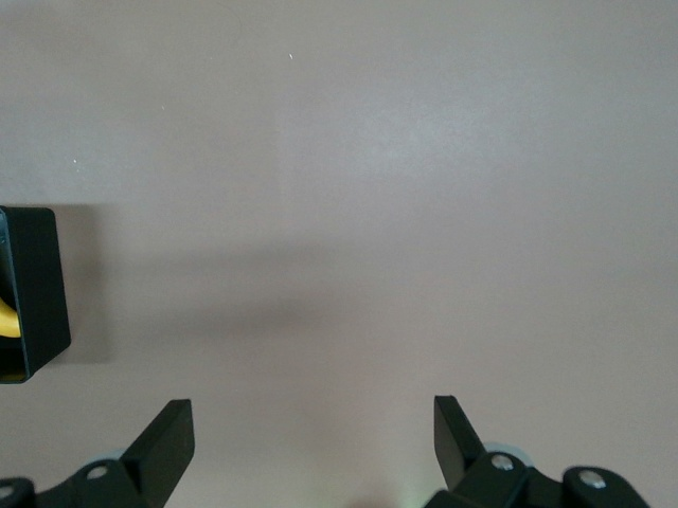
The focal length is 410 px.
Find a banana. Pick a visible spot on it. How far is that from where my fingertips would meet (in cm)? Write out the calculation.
Where the fingertips would meet: pixel (314, 404), depth: about 16.4 cm
Banana: pixel (11, 328), depth: about 58.7 cm
Ahead = object depth - fingertip depth = 58.7 - 16.4 = 42.3 cm
Right of the fingertips: about -46.7 cm
Down from the fingertips: about 4.6 cm
Total distance = sqrt(ahead^2 + right^2 + down^2) = sqrt(42.3^2 + (-46.7)^2 + 4.6^2) = 63.2 cm
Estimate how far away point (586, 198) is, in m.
0.598
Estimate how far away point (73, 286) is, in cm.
63.4
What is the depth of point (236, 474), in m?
0.688
